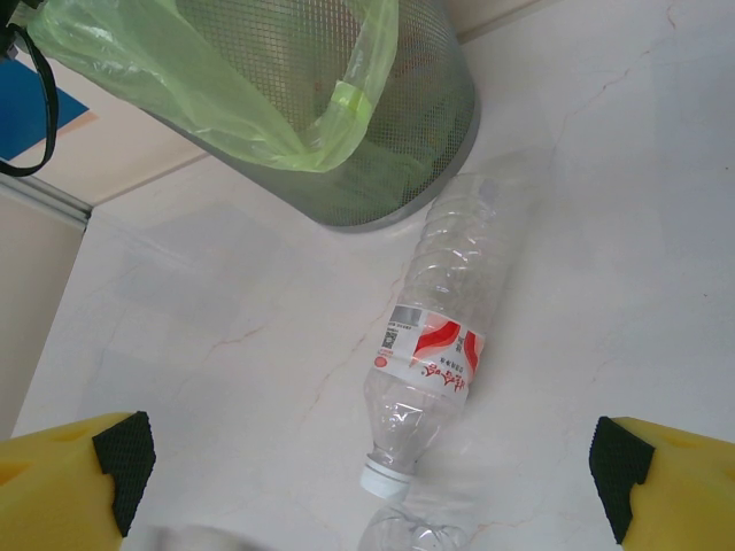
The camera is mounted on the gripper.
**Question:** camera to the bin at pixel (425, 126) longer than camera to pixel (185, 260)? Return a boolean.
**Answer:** False

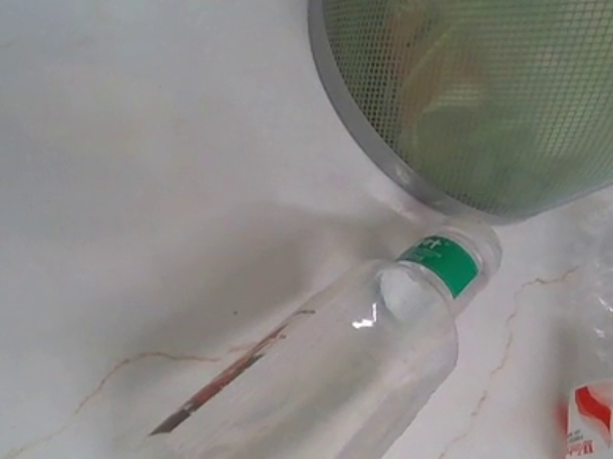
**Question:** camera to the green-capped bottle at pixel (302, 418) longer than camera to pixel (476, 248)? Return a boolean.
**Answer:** False

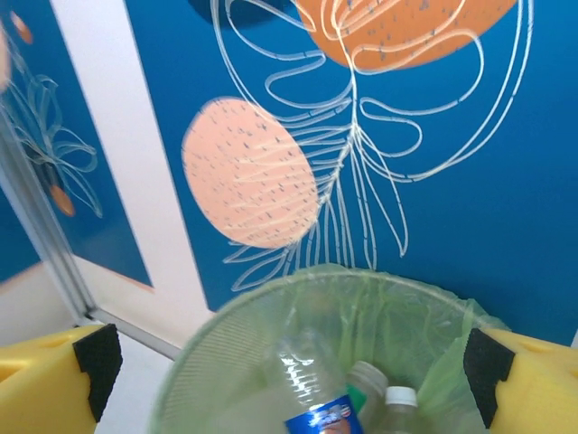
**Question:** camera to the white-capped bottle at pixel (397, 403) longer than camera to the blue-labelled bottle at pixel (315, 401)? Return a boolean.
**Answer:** True

